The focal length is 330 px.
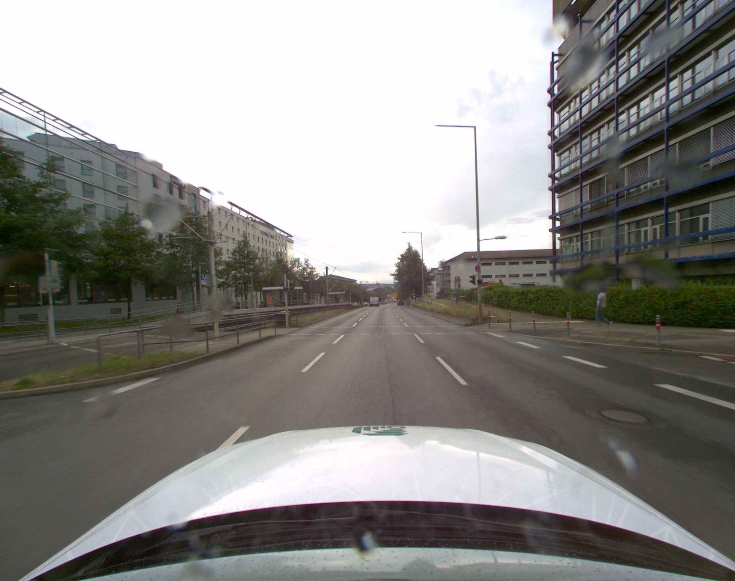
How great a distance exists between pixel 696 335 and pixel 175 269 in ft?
166

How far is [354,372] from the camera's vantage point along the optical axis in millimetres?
6896

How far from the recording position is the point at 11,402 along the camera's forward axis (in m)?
5.58

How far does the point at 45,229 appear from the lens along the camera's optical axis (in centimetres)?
2446

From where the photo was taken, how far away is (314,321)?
23297 mm

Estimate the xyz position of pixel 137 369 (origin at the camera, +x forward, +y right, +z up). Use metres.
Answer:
(7.16, -4.97, -1.70)

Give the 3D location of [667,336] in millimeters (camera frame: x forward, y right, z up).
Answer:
(10663, 9983, -1503)

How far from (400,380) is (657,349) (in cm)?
812

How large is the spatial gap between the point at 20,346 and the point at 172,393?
13848 mm

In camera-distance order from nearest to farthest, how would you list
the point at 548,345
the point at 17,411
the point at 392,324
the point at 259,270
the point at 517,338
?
the point at 17,411
the point at 548,345
the point at 517,338
the point at 392,324
the point at 259,270

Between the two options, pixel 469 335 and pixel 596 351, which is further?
pixel 469 335

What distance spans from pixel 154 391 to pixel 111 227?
37.8 meters

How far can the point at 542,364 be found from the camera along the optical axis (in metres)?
7.51

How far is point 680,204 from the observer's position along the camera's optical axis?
60.5 feet

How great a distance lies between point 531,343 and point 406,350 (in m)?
4.33

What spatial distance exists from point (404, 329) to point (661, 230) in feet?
56.9

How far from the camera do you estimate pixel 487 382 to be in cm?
595

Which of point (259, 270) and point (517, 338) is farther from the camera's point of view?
point (259, 270)

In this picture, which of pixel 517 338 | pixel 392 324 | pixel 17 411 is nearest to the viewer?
pixel 17 411

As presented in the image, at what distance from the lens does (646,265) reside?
20877mm

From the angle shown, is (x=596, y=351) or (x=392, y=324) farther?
(x=392, y=324)

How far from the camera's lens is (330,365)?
7.73 meters

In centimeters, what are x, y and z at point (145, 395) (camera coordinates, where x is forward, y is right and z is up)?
(562, -379, -178)
